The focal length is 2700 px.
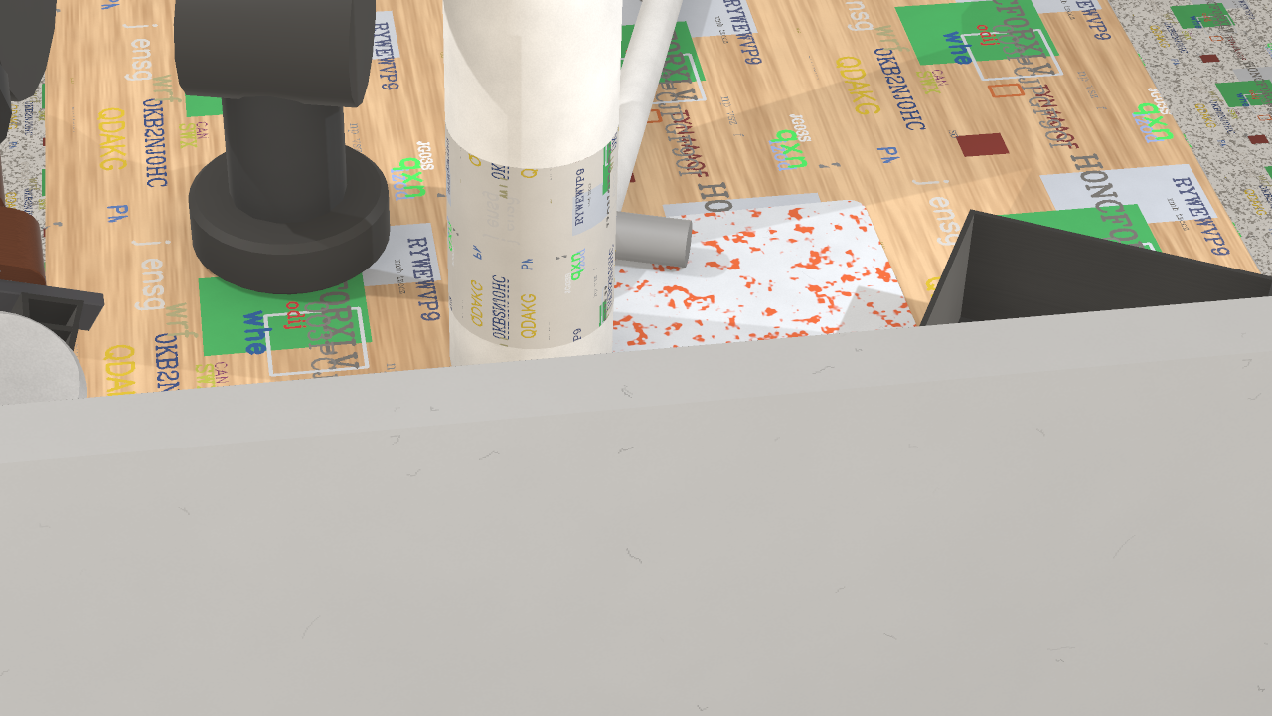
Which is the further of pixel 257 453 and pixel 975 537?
pixel 975 537

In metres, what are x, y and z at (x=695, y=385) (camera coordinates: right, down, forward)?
(0.014, 0.006, 0.621)

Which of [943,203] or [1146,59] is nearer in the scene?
[943,203]

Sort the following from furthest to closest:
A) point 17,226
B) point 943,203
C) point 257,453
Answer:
point 943,203 → point 17,226 → point 257,453

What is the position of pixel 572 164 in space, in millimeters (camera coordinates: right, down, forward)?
(-31, -96, 1338)

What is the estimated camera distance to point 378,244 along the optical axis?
1.52 m

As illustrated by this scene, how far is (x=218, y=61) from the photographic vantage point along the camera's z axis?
4.648 ft

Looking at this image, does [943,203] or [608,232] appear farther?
[943,203]

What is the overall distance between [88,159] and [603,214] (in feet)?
1.24

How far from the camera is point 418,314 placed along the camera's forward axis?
1.49 meters

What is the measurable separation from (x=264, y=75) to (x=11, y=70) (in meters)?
0.39

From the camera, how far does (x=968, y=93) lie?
1674 mm

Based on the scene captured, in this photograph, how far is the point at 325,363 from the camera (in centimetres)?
145.6

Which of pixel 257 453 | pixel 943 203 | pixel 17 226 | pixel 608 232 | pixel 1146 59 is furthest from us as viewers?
pixel 1146 59

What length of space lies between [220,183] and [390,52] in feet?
0.69

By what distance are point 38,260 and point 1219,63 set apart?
99.38 inches

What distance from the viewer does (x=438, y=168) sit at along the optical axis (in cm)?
159.8

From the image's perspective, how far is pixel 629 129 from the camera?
1591mm

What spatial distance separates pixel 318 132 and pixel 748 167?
0.913 ft

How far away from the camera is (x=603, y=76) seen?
1.32 meters

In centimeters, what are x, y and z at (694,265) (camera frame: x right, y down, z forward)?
(3.3, -5.3, 153.1)

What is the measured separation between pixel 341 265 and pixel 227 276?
0.06m

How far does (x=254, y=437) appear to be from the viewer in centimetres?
60.3
